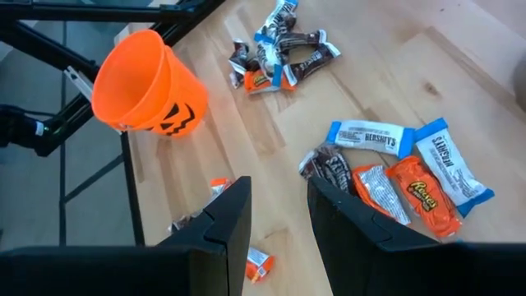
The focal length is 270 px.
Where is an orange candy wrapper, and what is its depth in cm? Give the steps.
Position in the image: (431, 204)
Opposite edges: (413, 207), (440, 186)
Apparent span = √((440 - 413)² + (207 - 186)²) = 34 px
Actual span ≈ 3.1 cm
Distance from the camera = focal length · actual span / apparent span = 270 · 3.1 / 34 = 24.6 cm
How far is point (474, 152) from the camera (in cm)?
25.5
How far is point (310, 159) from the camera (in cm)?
32.3
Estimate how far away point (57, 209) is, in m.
2.205
